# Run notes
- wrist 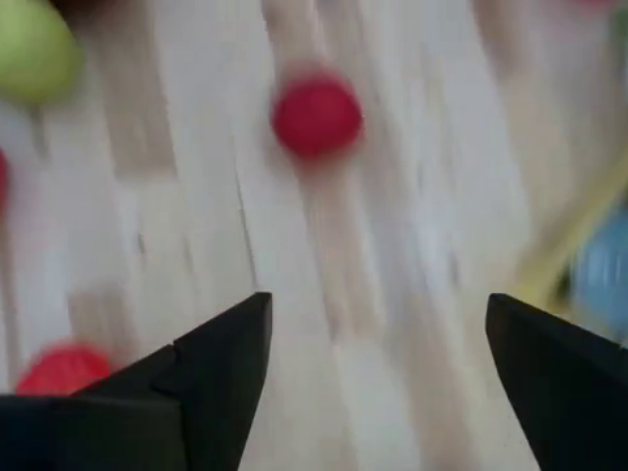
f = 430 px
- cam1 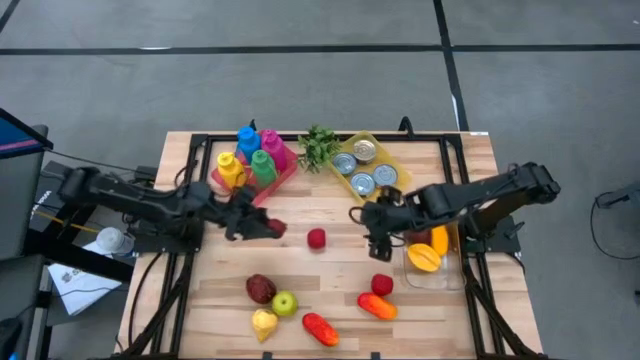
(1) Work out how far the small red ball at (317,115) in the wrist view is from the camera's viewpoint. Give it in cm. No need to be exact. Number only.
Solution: 29
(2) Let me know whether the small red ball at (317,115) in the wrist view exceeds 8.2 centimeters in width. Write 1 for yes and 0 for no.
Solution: 0
